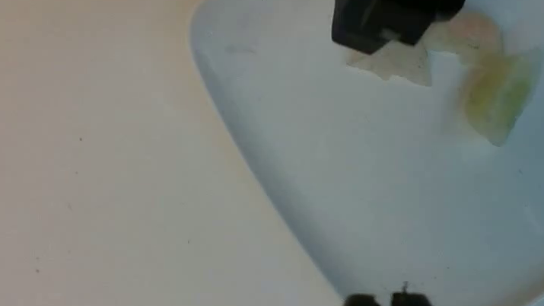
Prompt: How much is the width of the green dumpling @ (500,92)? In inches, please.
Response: Somewhere near 1.4 in.

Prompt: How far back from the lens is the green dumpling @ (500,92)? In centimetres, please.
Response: About 37.6 cm.

